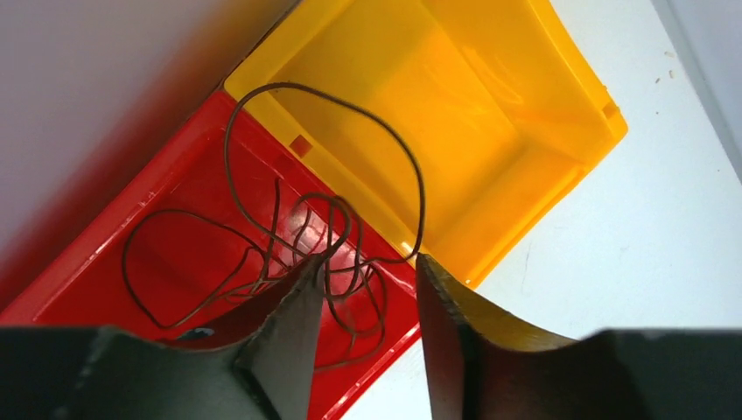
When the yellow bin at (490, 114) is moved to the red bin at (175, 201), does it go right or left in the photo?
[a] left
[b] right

a

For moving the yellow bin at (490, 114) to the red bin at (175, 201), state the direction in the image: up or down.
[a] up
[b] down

b

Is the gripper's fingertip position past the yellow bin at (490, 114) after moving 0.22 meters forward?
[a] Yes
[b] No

a

